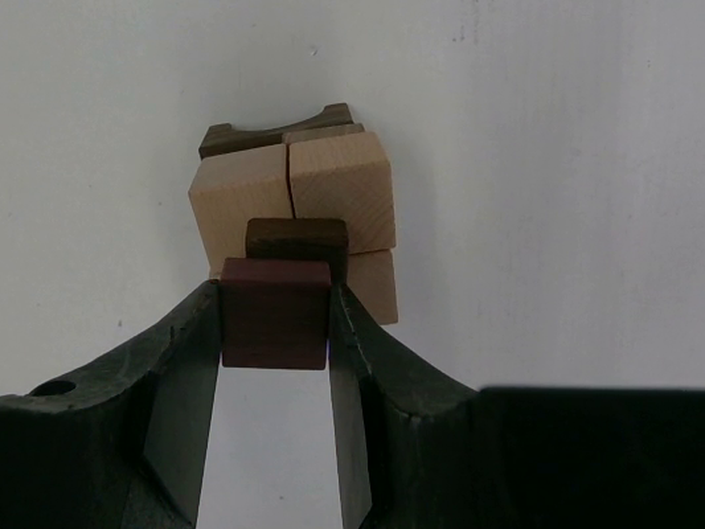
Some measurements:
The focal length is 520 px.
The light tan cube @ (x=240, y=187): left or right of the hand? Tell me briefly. To center on the light tan cube @ (x=240, y=187), the arm must translate left.
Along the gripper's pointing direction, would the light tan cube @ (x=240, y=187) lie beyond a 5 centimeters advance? No
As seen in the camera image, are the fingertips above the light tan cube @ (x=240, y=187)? No.
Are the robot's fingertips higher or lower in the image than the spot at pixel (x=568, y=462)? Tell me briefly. In the image, the robot's fingertips appear higher than the spot at pixel (x=568, y=462).
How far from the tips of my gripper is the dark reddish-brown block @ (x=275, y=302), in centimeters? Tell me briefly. The distance separating the dark reddish-brown block @ (x=275, y=302) from the fingertips is 0.8 centimeters.
